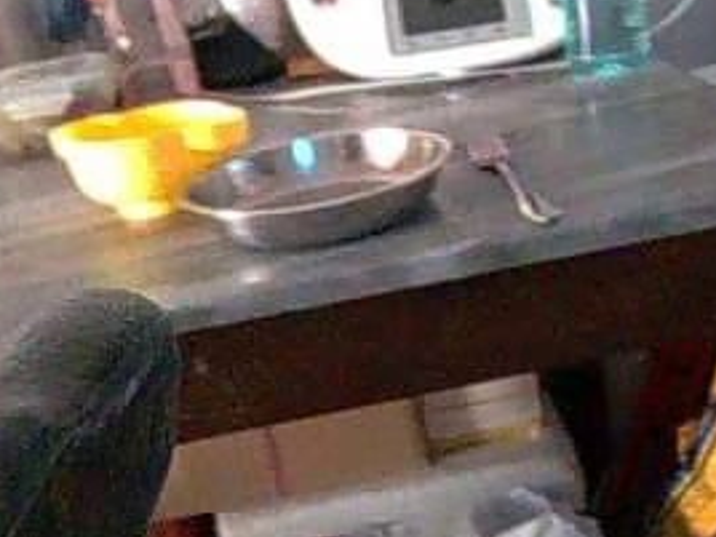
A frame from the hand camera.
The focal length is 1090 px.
What distance is the spot at (479, 482) from the camera at? Roughly is fine. Don't use digits.

One hundred thirteen centimetres

Compare the depth of the spot at (25, 343) and the spot at (265, 386). Which is farther?

The spot at (265, 386)

Depth estimate for the spot at (116, 487), please. Roughly is fine. Don't use digits.

Nine centimetres

Is the spot at (476, 164) farther from the camera than the spot at (516, 233)?

Yes

So how far away from us is the spot at (62, 263) in this picture? Roughly is fine. Don't use digits.

Sixty-six centimetres

